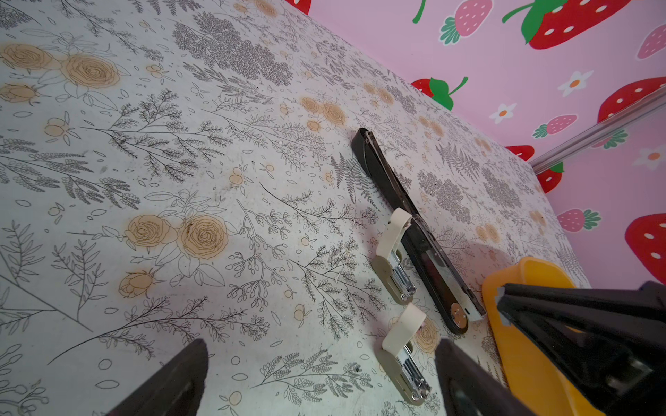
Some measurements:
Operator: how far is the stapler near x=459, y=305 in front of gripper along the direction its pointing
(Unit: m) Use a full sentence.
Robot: Moving straight along its axis, the tool tip reaches the level of the stapler near x=459, y=305 after 0.159 m.
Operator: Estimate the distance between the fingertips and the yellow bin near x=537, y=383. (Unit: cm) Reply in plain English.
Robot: Straight-line range from the fingertips to the yellow bin near x=537, y=383: 32.9 cm.
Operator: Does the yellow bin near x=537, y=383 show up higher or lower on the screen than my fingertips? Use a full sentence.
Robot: The yellow bin near x=537, y=383 is lower in the picture.
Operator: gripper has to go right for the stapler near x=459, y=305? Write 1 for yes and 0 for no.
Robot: 1
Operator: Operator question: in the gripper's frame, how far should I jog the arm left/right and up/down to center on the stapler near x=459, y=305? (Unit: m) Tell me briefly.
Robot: It's 0.179 m to the right and 0.144 m down.
